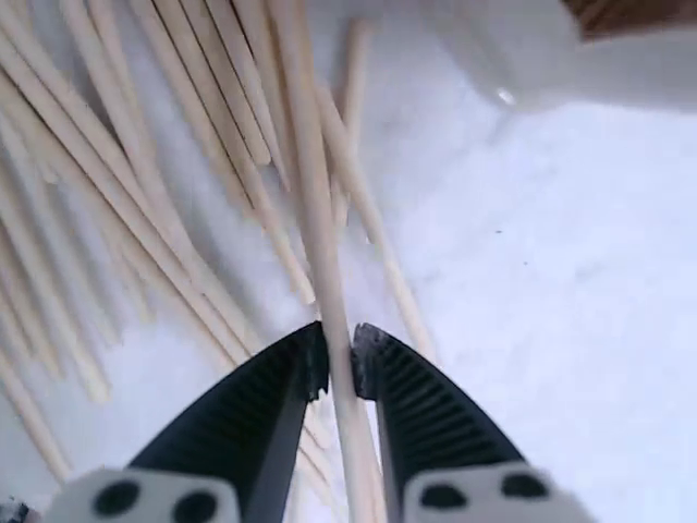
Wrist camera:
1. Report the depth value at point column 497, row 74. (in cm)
around 12.7 centimetres
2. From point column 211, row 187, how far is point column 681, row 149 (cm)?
around 13.5 centimetres
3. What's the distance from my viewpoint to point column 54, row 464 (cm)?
around 17.0 centimetres
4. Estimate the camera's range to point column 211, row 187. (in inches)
around 5.3 inches
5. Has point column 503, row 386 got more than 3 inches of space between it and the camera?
yes
